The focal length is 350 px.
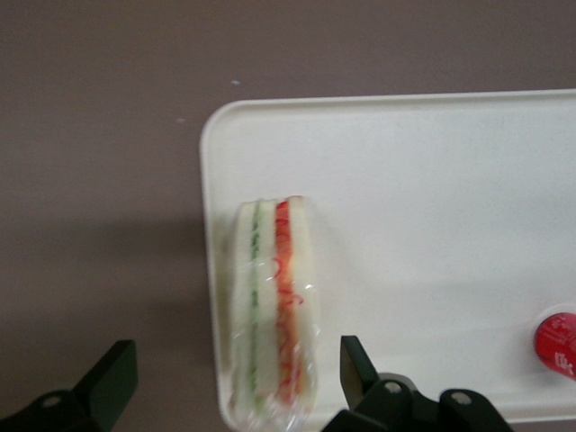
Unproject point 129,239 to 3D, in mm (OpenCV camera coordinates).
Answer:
(-127, 15, 274)

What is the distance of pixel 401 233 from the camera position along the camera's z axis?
0.912 feet

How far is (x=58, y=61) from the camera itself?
0.846 ft

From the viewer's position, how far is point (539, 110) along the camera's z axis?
0.27 meters

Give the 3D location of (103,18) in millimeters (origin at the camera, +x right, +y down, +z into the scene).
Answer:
(-137, -149, 255)

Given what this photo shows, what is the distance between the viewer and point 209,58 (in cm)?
26.1

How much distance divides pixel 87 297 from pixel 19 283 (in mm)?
54

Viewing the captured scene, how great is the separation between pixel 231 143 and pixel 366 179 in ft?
0.35

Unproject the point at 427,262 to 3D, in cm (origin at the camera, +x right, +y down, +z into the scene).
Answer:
(11.0, 3.4, 28.1)

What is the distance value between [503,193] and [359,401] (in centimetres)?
23.6

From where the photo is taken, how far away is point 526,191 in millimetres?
277

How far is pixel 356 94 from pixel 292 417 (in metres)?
0.22

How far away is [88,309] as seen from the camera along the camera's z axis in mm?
279

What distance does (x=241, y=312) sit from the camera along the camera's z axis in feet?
0.65

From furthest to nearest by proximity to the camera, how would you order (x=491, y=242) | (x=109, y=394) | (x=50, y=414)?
(x=491, y=242), (x=109, y=394), (x=50, y=414)

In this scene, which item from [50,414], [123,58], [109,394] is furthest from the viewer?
[123,58]

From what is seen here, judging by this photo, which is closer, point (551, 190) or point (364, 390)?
point (364, 390)

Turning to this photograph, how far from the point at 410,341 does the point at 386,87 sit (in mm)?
205

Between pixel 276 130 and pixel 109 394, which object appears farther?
pixel 276 130

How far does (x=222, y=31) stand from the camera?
10.18 inches

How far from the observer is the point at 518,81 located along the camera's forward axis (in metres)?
0.27

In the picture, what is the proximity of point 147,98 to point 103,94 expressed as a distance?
0.03 metres

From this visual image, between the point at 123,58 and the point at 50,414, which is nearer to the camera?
the point at 50,414
